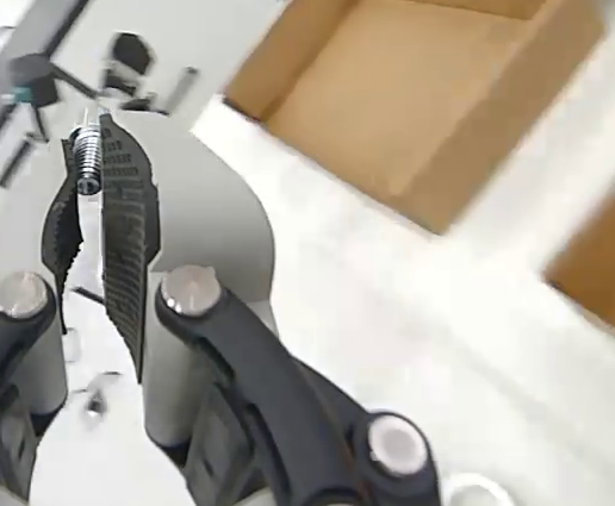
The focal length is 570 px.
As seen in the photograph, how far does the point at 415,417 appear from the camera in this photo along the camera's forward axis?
1.548 ft

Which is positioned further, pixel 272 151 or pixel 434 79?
pixel 272 151

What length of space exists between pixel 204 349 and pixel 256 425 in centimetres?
1.3

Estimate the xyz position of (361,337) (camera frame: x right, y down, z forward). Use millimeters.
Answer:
(38, 71, 526)

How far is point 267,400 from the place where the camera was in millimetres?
77

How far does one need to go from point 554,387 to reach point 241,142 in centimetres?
45.7

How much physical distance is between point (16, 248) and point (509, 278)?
1.403 ft

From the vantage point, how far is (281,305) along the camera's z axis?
1.945 feet

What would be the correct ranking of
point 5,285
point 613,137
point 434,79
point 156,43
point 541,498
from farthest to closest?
point 156,43 → point 434,79 → point 613,137 → point 541,498 → point 5,285

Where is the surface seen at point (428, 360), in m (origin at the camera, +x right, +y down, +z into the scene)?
(0.083, 0.079, 0.483)

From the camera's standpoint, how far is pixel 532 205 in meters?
0.483

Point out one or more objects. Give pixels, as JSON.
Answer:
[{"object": "small threaded screw", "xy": [87, 157]}]

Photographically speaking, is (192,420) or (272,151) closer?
(192,420)

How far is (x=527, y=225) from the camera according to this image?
48.0 centimetres

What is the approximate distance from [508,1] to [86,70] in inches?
26.61

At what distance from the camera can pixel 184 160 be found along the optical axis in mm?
104

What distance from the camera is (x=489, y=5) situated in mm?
562

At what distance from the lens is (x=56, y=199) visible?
0.099 metres
